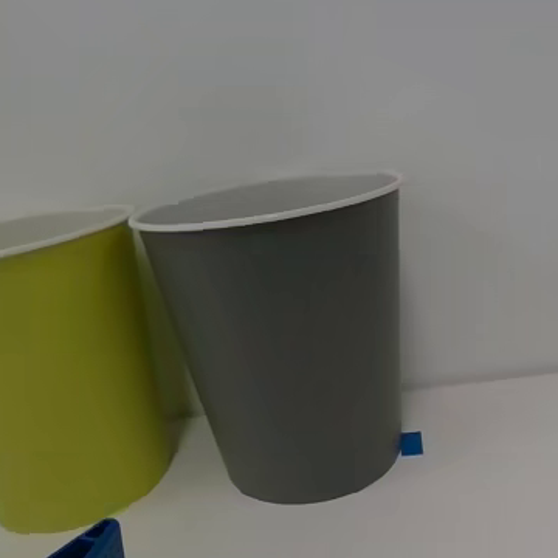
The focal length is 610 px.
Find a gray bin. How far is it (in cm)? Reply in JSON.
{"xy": [289, 327], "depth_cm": 40.3}
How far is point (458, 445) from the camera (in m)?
0.530
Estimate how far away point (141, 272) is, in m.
0.559
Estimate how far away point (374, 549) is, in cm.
42.3
